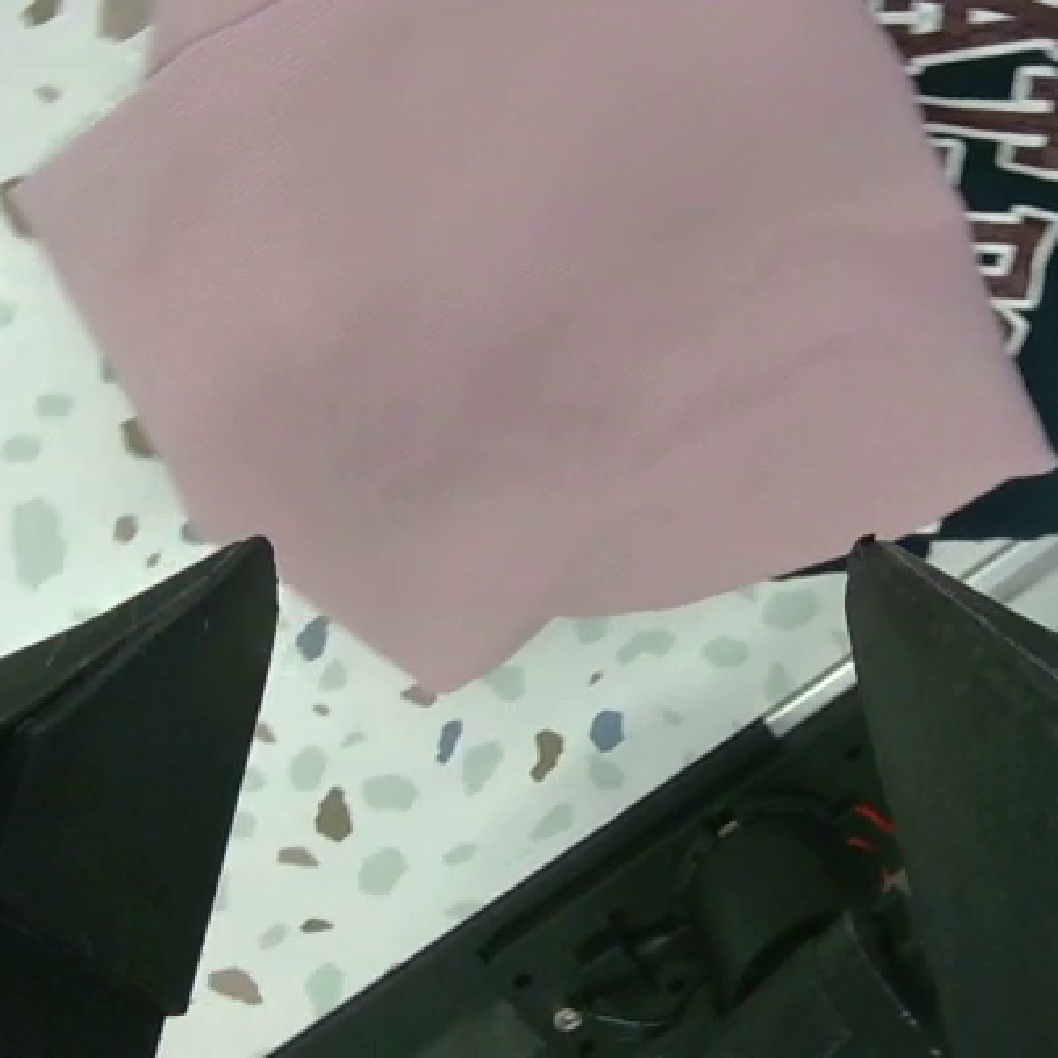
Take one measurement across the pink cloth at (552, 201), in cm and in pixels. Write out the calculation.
Actual size ~ 21.2 cm
Opposite edges: (126, 384), (893, 57)
Size in pixels = sqrt((893 - 126)**2 + (384 - 57)**2) = 834 px
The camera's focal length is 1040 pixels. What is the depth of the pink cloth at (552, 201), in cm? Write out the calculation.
Distance = focal length * actual size / size in pixels = 1040 * 21.2 / 834 = 26.4 cm
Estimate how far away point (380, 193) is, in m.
0.246
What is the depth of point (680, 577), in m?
0.286
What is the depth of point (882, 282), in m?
0.265
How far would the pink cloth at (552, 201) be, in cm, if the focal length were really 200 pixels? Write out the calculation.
Distance = focal length * actual size / size in pixels = 200 * 21.2 / 834 = 5.1 cm
